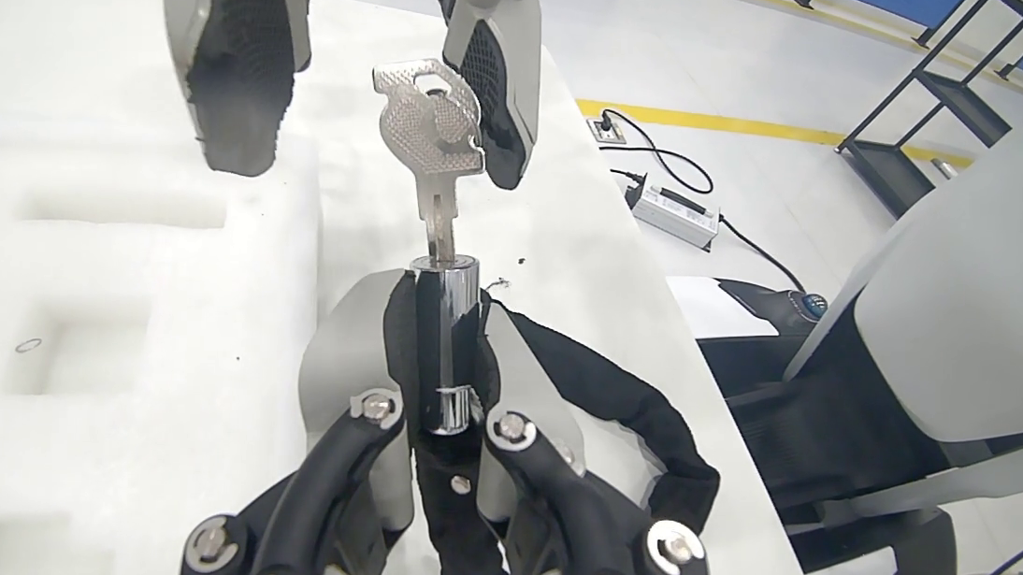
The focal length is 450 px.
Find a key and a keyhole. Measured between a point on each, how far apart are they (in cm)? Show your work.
Key: pixel (433, 134), depth ≈ 10.1 cm
Keyhole: pixel (443, 267), depth ≈ 11.0 cm
Offset in the image plane ≈ 3.0 cm
Depth offset = 11.0 - 10.1 = 0.9 cm
Straight-line distance = sqrt(offset in the image plane^2 + depth offset^2) = sqrt(3.0^2 + 0.9^2) = 3.1 cm
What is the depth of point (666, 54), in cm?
206.8
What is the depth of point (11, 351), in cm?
18.2
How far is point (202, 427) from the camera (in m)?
0.181
